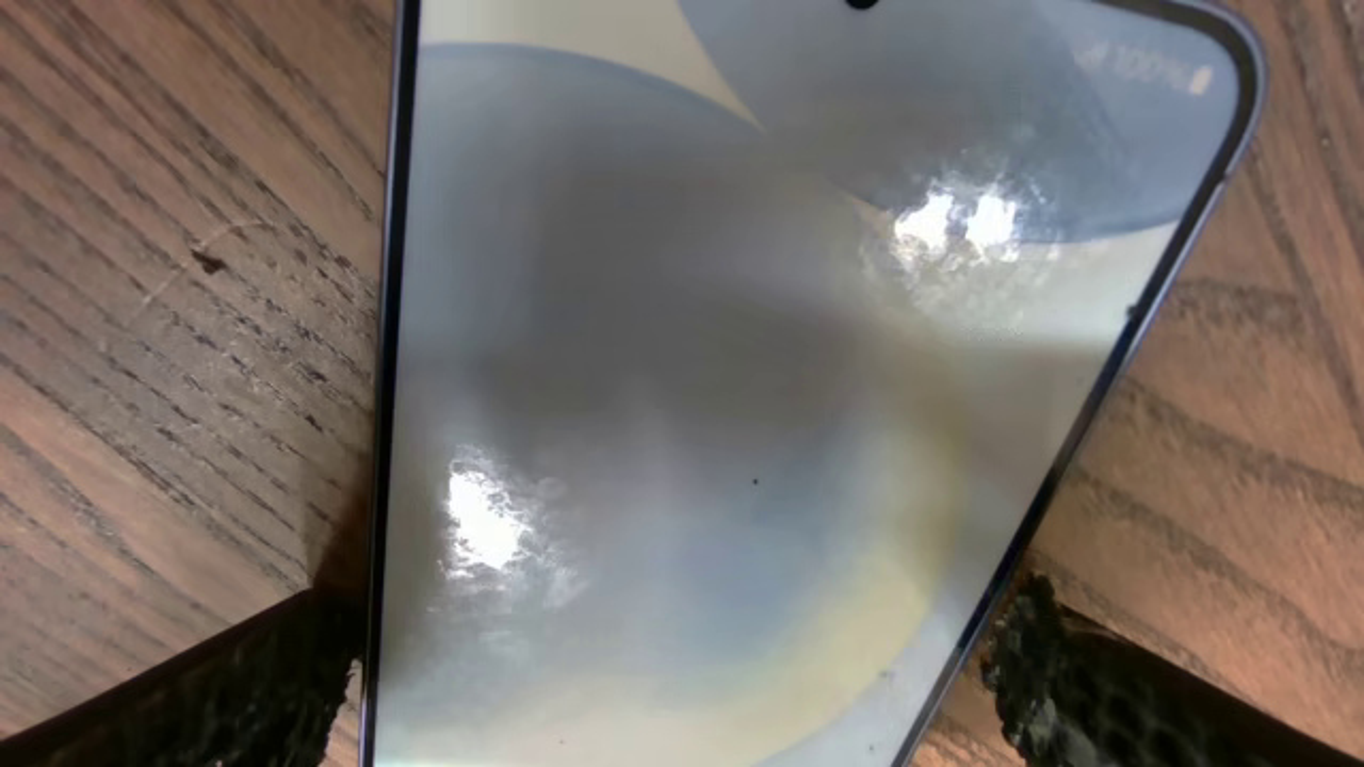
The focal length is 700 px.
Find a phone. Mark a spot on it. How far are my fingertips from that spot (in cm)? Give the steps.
Where the fingertips would meet: pixel (676, 630), depth ~ 9.5 cm
Phone: pixel (793, 226), depth ~ 7.5 cm
Ahead = object depth - fingertip depth = 7.5 - 9.5 = -2.0 cm
Right of the fingertips ~ 1.3 cm
Down from the fingertips ~ -5.1 cm
Total distance = sqrt(ahead**2 + right**2 + down**2) = sqrt((-2.0)**2 + 1.3**2 + (-5.1)**2) = 5.6 cm
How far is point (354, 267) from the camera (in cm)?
7.7
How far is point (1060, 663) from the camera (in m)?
0.08
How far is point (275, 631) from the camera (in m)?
0.08
